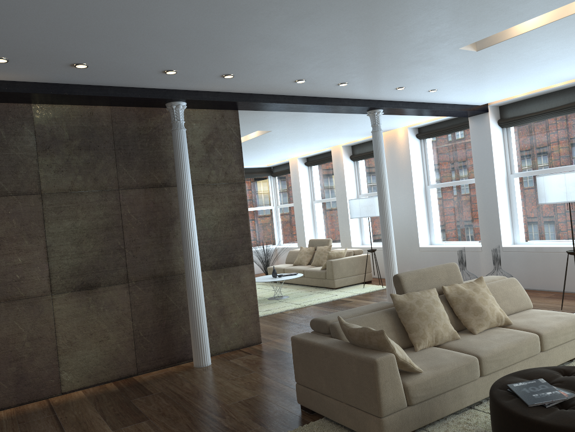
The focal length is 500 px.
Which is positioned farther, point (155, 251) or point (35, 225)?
point (155, 251)

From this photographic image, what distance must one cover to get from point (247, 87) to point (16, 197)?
102 inches

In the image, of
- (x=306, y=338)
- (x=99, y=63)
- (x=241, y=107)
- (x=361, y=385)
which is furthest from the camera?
(x=241, y=107)

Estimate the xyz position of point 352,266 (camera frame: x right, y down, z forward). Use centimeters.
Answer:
(129, 100, 991)

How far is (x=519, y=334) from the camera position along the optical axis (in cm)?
408

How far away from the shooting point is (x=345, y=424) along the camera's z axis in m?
3.45

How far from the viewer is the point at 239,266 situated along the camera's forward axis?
6066 millimetres

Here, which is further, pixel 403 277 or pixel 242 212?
pixel 242 212

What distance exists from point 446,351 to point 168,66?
3.38m

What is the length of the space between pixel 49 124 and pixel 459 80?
4.74m

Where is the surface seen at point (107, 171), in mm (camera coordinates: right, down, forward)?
(-1912, -468, 5291)

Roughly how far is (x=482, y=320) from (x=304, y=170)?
9134mm

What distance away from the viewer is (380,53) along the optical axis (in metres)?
4.76

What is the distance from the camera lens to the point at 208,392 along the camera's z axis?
15.0 ft

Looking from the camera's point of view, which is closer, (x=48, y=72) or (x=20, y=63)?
(x=20, y=63)

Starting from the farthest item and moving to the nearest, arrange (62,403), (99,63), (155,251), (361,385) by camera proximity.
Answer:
(155,251)
(62,403)
(99,63)
(361,385)

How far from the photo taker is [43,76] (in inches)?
175

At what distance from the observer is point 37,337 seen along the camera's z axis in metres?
4.86

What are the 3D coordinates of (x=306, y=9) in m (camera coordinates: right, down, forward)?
(0.13, -1.47, 3.57)

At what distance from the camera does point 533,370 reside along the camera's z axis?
330 centimetres

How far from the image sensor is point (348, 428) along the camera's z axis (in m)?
3.48

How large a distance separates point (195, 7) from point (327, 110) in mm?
3552

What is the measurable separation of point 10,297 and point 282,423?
289 cm
